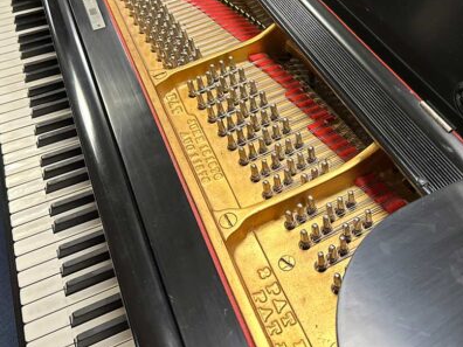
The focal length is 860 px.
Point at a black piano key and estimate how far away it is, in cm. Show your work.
Position in the image: (96, 311)
Endpoints: (70, 323), (121, 302)
Span in the image = sqrt((121 - 70)^2 + (323 - 302)^2) = 55 px
Real span ≈ 7.7 cm
Distance = focal length * real span / span in the image = 860 * 7.7 / 55 = 120.4 cm
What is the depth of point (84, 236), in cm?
128.7
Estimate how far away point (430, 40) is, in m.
1.19
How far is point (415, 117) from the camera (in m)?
1.18
